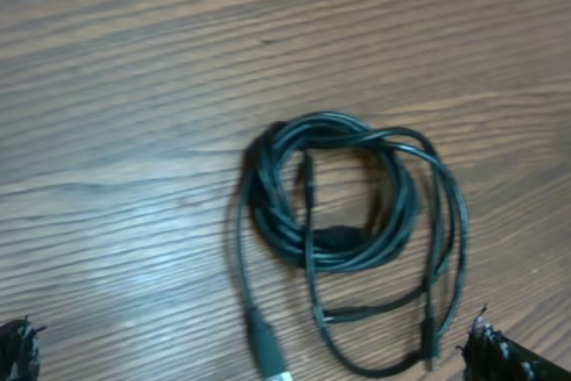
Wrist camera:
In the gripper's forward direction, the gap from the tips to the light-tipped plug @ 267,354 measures 10 cm.
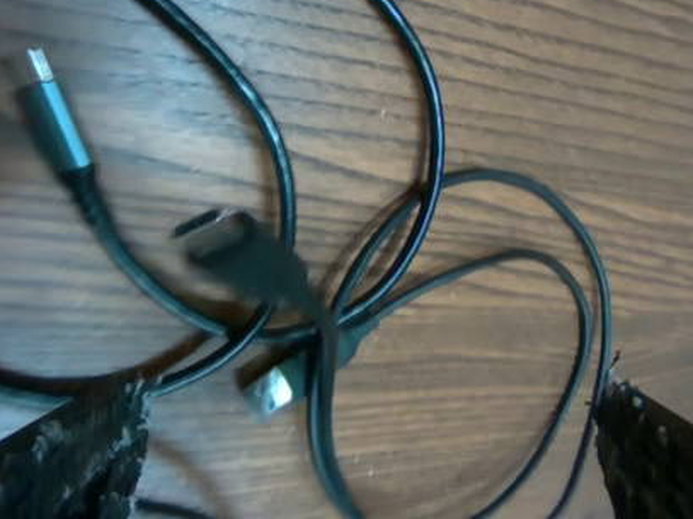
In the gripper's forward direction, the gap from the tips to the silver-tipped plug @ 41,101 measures 6 cm.
